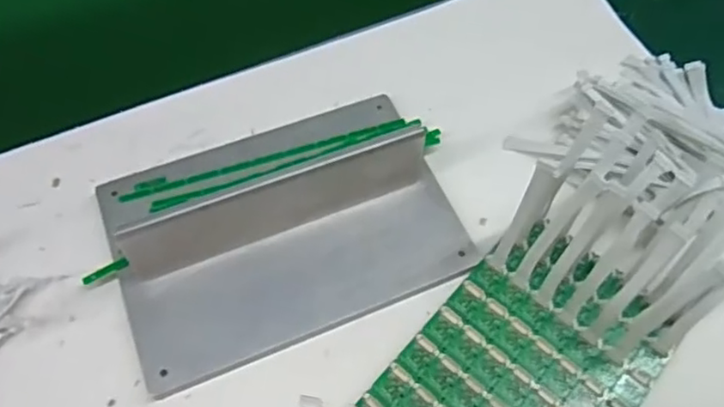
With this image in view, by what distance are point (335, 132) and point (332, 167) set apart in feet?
0.248

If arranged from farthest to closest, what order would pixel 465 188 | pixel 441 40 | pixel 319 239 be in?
pixel 441 40
pixel 465 188
pixel 319 239

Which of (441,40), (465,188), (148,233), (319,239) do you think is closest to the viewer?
(148,233)

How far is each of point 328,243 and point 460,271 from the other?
0.080 m

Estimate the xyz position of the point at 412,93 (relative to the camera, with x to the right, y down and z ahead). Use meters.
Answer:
(0.036, -0.079, 0.456)

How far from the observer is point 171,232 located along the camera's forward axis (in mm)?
335

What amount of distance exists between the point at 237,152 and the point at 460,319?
0.584 ft

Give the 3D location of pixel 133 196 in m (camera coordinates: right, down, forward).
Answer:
(-0.138, -0.004, 0.389)

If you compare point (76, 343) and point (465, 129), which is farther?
point (465, 129)

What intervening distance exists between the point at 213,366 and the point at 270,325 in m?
0.036

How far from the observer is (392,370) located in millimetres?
339

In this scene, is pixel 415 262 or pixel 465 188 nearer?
pixel 415 262

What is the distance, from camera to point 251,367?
0.350 meters

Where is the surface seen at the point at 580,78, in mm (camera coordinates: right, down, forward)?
(150, -86, 435)

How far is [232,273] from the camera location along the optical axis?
1.195 feet

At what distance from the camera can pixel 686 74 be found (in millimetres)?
437

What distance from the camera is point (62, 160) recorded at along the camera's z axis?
0.412 m

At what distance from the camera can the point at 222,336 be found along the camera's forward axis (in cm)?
35.1

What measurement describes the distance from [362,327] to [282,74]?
0.190m

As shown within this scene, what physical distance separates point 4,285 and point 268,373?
0.514ft

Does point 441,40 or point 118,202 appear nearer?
point 118,202

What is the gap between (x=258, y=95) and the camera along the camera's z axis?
44.1cm

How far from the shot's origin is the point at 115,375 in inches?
13.61
